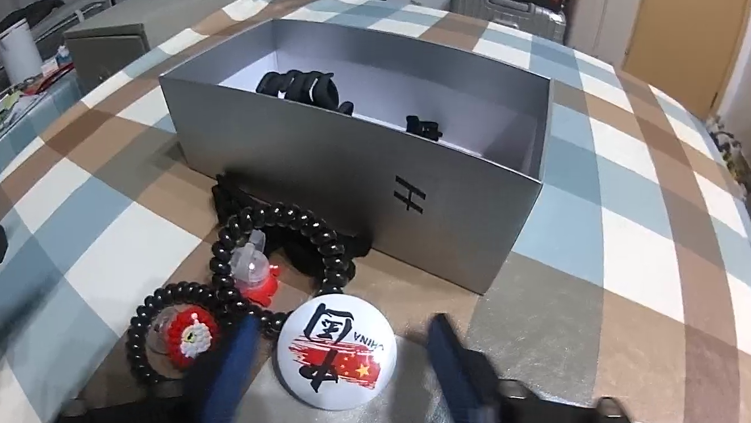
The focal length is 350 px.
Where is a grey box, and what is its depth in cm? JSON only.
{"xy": [445, 206], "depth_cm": 11.7}
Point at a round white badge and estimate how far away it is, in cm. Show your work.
Position in the image: (338, 344)
Opposite edges: (276, 351), (396, 351)
Apparent size = 396 - 276 = 120 px
Physical size ~ 4.2 cm
Distance from the camera = focal length * physical size / apparent size = 350 * 4.2 / 120 = 12.2 cm
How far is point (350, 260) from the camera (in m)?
0.138
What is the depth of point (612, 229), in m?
0.160
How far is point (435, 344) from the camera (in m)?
0.105
